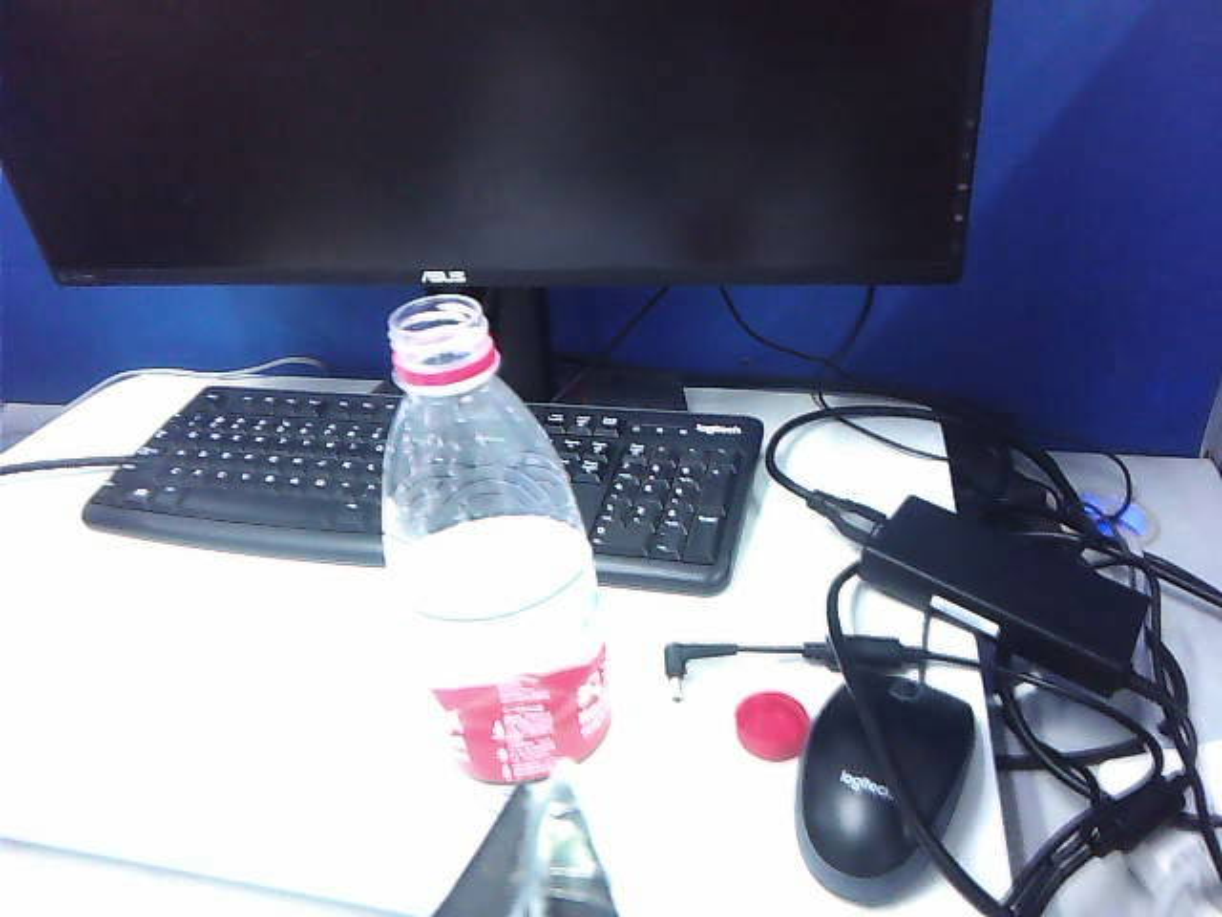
<question>Is this statement false or true: the dark monitor seen at x=201, y=142 is not to the right of the plastic bottle seen at x=485, y=545?</question>
<answer>true</answer>
<question>If the photo were a map with north at the top, would the plastic bottle seen at x=485, y=545 be north of the dark monitor seen at x=201, y=142?</question>
<answer>no</answer>
<question>Someone ordered these by distance from the lens, farthest first: the plastic bottle seen at x=485, y=545, then the dark monitor seen at x=201, y=142. Is that wrong or correct?</question>
<answer>wrong</answer>
<question>If this scene were split into depth-ordered layers for compositing, would the layer for the dark monitor seen at x=201, y=142 sit below the layer for the plastic bottle seen at x=485, y=545?</question>
<answer>yes</answer>
<question>With x increasing to the right across the image, is the x-coordinate of the plastic bottle seen at x=485, y=545 greater than that of the dark monitor seen at x=201, y=142?</question>
<answer>yes</answer>
